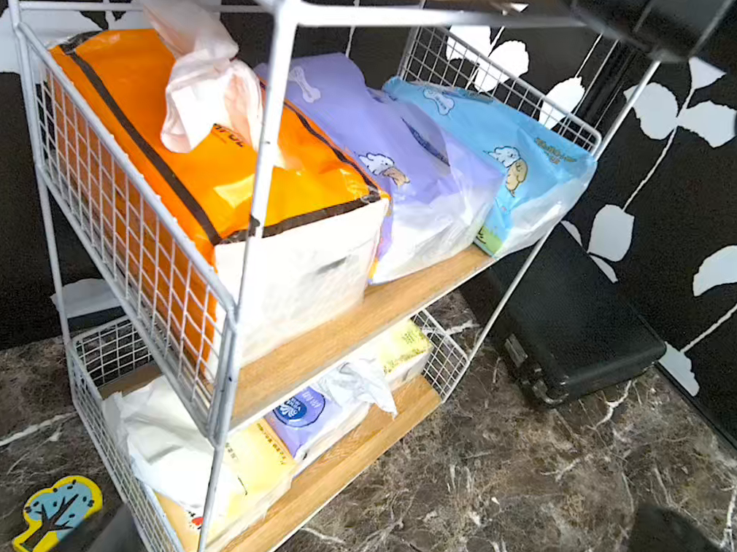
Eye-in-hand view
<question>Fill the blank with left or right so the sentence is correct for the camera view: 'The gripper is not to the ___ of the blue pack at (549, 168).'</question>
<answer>right</answer>
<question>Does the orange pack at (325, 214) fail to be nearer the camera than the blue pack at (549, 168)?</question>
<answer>no</answer>
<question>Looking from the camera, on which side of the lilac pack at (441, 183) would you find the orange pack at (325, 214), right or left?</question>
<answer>left</answer>
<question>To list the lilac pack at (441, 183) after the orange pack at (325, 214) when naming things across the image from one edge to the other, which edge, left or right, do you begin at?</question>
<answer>left</answer>
